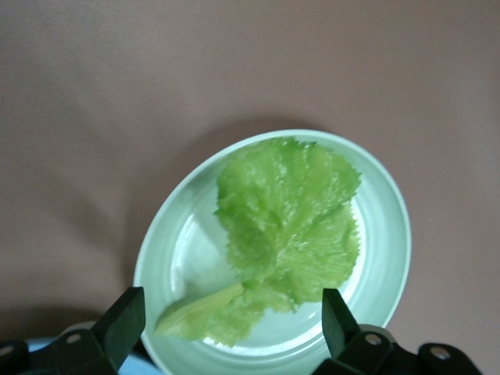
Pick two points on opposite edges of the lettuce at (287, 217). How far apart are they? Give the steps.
Physical size ≈ 15.2 cm
Opposite edges: (235, 344), (318, 145)
Size in pixels = √((318 − 235)² + (344 − 145)²) = 216 px
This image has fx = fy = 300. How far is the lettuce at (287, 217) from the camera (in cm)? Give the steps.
Depth = focal length × physical size ÷ size in pixels = 300 × 15.2 ÷ 216 = 21.1 cm
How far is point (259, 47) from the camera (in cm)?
18.9
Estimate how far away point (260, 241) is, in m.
0.20
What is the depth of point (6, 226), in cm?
16.9
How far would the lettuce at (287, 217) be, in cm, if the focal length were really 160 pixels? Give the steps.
Depth = focal length × physical size ÷ size in pixels = 160 × 15.2 ÷ 216 = 11.3 cm
